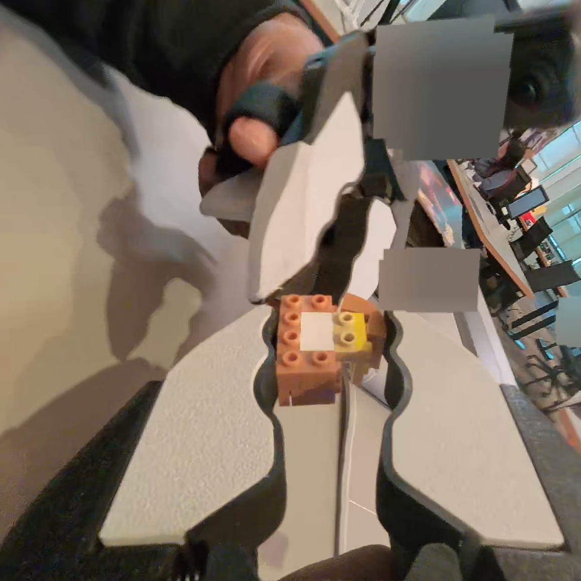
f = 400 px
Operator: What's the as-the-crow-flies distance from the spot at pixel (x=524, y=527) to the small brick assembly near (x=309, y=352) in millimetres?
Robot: about 66 millimetres
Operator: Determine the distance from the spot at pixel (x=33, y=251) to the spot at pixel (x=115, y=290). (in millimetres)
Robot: about 36 millimetres
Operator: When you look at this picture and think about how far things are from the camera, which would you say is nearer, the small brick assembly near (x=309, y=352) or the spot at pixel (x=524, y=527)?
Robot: the spot at pixel (x=524, y=527)
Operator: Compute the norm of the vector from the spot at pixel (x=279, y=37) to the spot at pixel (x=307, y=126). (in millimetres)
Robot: about 100 millimetres
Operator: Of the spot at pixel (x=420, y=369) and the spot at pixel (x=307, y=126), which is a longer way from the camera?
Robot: the spot at pixel (x=307, y=126)
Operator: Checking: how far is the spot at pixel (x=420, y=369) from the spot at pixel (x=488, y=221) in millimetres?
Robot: about 2988 millimetres
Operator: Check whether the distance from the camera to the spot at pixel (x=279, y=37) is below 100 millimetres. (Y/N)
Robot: N
